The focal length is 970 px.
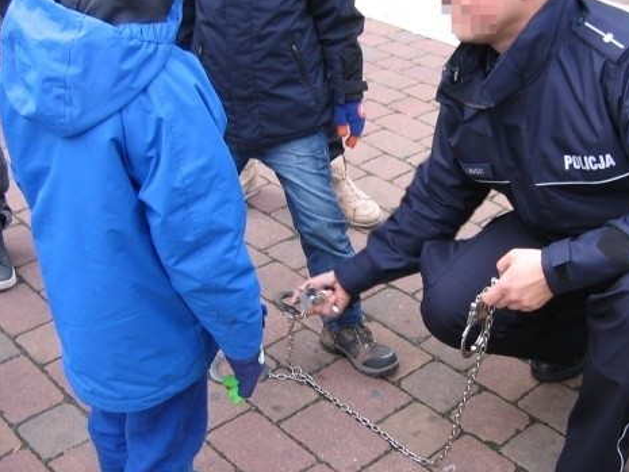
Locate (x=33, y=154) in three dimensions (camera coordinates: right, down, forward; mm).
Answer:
(-515, -149, 1829)

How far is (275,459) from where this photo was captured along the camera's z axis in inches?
106

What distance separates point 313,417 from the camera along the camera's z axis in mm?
2839

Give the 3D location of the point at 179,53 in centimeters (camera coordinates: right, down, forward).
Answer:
(-25, -34, 182)

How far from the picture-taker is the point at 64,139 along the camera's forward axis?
1750 mm

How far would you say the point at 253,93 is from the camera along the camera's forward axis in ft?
9.02

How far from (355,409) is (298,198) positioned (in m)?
0.65

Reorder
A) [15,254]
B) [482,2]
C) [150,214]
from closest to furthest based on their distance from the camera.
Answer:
[150,214] < [482,2] < [15,254]

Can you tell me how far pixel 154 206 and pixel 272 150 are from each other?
117cm

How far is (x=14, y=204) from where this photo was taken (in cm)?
402

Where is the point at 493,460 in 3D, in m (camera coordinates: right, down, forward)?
(0.50, 0.63, 2.65)

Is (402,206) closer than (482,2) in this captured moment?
No

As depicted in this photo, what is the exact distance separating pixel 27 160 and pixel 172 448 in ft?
2.22

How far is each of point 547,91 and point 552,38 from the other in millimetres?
123

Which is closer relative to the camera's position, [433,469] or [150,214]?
[150,214]

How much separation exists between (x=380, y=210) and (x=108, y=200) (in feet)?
7.36

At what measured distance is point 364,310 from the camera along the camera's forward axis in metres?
3.34

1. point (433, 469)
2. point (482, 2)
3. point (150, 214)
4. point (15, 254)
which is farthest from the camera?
point (15, 254)

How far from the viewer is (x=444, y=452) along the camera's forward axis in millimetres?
2659

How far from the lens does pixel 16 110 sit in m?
1.78

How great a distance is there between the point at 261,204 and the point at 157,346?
2.13m

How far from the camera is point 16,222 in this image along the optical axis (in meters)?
3.87

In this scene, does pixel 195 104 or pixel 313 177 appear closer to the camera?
pixel 195 104
